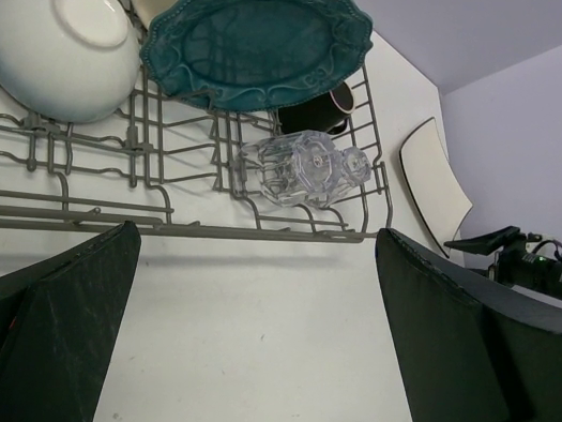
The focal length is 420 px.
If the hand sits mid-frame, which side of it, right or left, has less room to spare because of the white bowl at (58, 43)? left
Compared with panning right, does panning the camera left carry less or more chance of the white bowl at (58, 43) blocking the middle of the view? more
